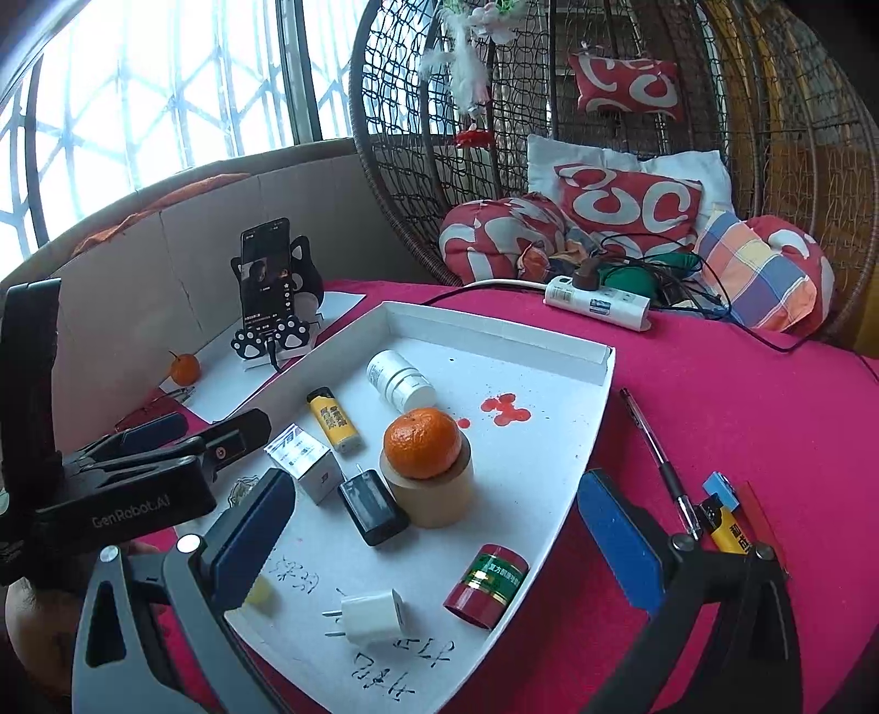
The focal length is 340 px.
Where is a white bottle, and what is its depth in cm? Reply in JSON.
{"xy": [399, 379], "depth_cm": 26.2}
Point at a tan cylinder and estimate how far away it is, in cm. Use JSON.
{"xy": [434, 497], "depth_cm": 17.0}
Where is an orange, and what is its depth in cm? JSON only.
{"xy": [422, 444], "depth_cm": 16.2}
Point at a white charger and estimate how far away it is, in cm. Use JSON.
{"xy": [371, 615], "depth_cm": 12.9}
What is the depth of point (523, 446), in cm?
23.5
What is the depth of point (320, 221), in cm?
60.7
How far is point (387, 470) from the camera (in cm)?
17.7
